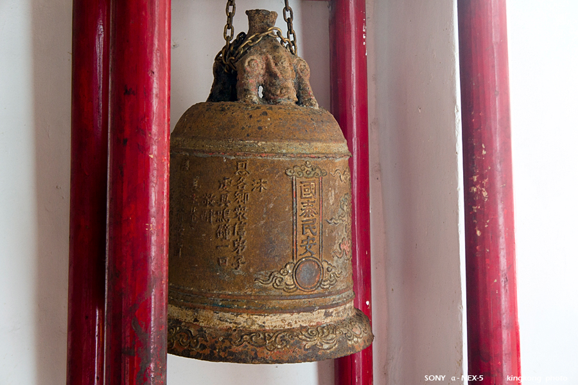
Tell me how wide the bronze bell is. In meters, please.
0.38
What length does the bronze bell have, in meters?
0.74
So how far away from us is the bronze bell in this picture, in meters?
1.60
